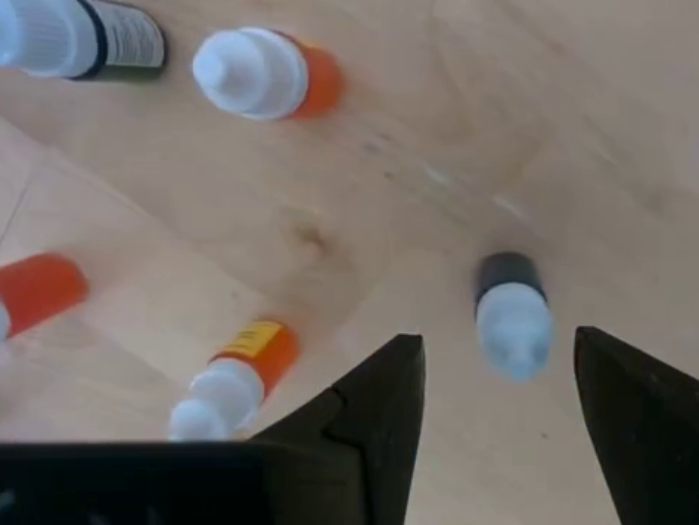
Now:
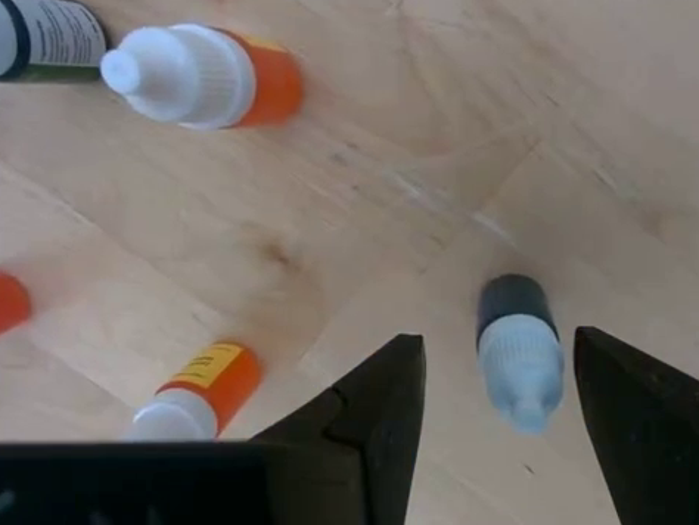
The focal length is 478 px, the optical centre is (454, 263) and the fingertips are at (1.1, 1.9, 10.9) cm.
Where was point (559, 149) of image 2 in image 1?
[569, 137]
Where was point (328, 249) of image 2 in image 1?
[361, 232]
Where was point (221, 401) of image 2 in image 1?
[266, 371]
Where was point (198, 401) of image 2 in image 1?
[247, 369]
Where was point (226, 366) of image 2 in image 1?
[268, 340]
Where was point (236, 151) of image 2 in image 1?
[279, 142]
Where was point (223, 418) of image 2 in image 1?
[268, 385]
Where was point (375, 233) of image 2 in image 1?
[403, 216]
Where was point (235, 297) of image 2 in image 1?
[273, 277]
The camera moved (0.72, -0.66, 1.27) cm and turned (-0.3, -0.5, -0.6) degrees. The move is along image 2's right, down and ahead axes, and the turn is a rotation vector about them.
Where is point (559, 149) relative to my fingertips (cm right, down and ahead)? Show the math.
Match in image 1: (569, 137)
Lens distortion: small
With the camera's turn undone = (569, 137) rotated by (0.3, 0.5, 0.6) degrees = (575, 135)
Parallax in x = 575 - 559 = 16 px
Pixels from centre = 575 - 454 = 121 px
Depth = (focal length * move right - pixels from centre * move ahead) / parallax = (478 * 0.72 - 121 * 1.27) / 16 = (344.16 - 153.67) / 16 = 190.49 / 16 = 11.9 cm
Right of the camera = (x - centre x) * depth / focal length = (559 - 454) * 11.9 / 478 = 2.6 cm
Down from the camera = (y - centre y) * depth / focal length = (149 - 263) * 11.9 / 478 = -2.8 cm
From the fingertips = (right, down, depth) - fingertips = (2.6, -2.8, 11.9) - (1.1, 1.9, 10.9) = (1.5, -4.7, 1.0) cm
Would closing now pinch that exact spot? no
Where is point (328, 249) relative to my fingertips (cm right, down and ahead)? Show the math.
Match in image 1: (361, 232)
Lens distortion: small
With the camera's turn undone = (361, 232) rotated by (0.3, 0.5, 0.6) degrees = (366, 229)
Parallax in x = 366 - 328 = 38 px
Pixels from centre = 366 - 454 = -88 px
Depth = (focal length * move right - pixels from centre * move ahead) / parallax = (478 * 0.72 - (-88) * 1.27) / 38 = (344.16 - (-111.76)) / 38 = 455.92 / 38 = 12.0 cm
Right of the camera = (x - centre x) * depth / focal length = (328 - 454) * 12.0 / 478 = -3.2 cm
Down from the camera = (y - centre y) * depth / focal length = (249 - 263) * 12.0 / 478 = -0.4 cm
From the fingertips = (right, down, depth) - fingertips = (-3.2, -0.4, 12.0) - (1.1, 1.9, 10.9) = (-4.3, -2.3, 1.1) cm
Would closing now pinch that exact spot? no
